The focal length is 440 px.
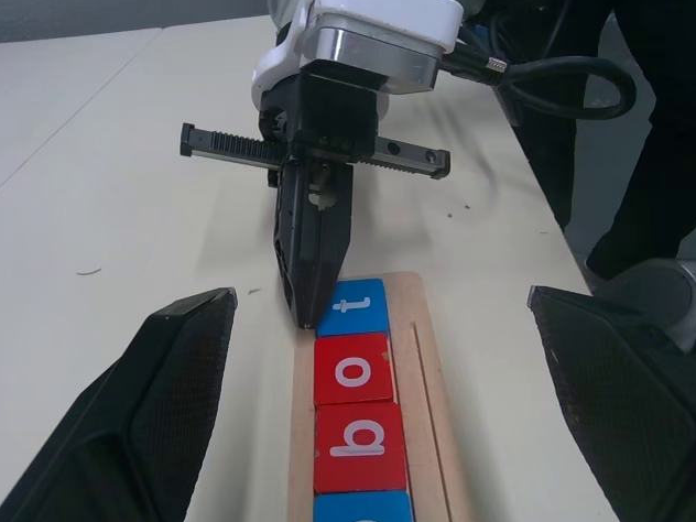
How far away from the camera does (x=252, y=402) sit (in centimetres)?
18.1

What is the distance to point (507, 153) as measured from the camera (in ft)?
0.94

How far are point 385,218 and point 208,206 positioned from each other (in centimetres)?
11.7

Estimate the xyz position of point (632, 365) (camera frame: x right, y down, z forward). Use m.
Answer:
(0.045, 0.017, 0.068)

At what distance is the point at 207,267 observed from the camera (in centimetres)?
24.2

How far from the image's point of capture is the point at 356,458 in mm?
146

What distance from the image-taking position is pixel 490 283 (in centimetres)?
21.0

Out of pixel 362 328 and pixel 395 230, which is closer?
pixel 362 328

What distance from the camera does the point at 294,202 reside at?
18.5 cm

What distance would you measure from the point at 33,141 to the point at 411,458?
429mm

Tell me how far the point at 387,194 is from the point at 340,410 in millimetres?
148

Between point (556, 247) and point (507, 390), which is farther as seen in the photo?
point (556, 247)

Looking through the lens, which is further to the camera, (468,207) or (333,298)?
(468,207)

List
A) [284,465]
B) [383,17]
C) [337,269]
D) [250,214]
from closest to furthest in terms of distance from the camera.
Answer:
[383,17]
[284,465]
[337,269]
[250,214]

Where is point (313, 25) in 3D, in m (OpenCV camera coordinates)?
(-0.010, -0.069, 0.126)

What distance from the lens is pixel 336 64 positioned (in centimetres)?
13.0

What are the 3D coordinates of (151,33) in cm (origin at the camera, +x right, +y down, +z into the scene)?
(-27.4, -31.8, 59.9)

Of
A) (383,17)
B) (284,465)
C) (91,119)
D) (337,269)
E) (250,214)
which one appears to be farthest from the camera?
(91,119)

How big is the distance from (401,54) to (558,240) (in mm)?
145

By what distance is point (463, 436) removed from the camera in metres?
0.16

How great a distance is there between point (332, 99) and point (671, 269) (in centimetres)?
30.4

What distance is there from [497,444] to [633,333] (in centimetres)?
10.1

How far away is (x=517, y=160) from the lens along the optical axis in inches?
11.01
